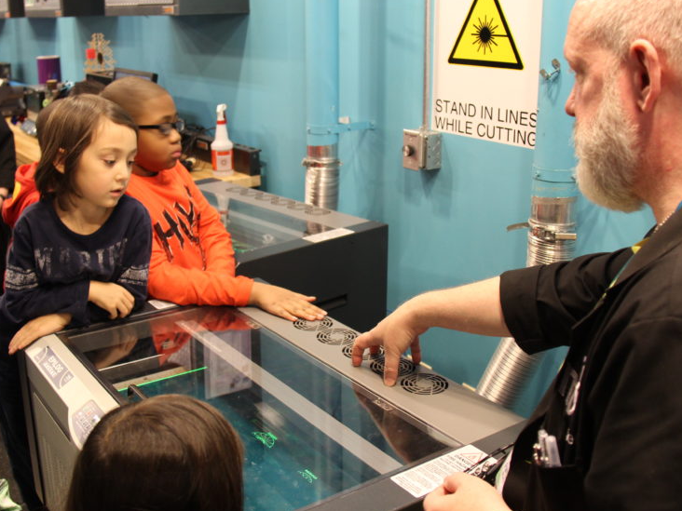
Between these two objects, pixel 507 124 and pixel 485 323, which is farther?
pixel 507 124

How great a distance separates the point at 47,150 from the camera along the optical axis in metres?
1.54

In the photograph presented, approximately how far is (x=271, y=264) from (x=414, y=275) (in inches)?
31.9

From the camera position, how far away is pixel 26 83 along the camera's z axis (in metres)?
5.66

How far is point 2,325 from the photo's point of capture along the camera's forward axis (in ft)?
5.09

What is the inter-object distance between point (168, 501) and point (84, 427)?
491 millimetres

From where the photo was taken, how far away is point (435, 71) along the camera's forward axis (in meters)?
2.34

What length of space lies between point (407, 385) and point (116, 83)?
108cm

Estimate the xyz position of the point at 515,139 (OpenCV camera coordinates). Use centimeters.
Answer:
(49, -33, 214)

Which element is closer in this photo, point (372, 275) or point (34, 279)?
point (34, 279)

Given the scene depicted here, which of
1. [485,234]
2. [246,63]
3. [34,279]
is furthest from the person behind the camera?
[246,63]

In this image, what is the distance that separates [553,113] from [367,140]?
0.96m

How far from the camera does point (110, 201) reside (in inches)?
60.7

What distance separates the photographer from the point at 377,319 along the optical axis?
2.27m

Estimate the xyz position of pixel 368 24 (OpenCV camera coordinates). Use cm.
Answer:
(9, -78, 253)

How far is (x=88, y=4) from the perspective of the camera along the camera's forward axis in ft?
12.5

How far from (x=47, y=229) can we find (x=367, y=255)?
92 centimetres

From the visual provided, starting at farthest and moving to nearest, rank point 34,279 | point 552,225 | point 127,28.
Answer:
1. point 127,28
2. point 552,225
3. point 34,279

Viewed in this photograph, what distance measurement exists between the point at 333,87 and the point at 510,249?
0.81 metres

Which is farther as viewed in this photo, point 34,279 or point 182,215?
point 182,215

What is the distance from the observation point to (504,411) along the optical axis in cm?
119

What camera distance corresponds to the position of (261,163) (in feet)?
10.4

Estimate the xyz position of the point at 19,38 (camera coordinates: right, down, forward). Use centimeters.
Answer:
(-250, -169, 567)
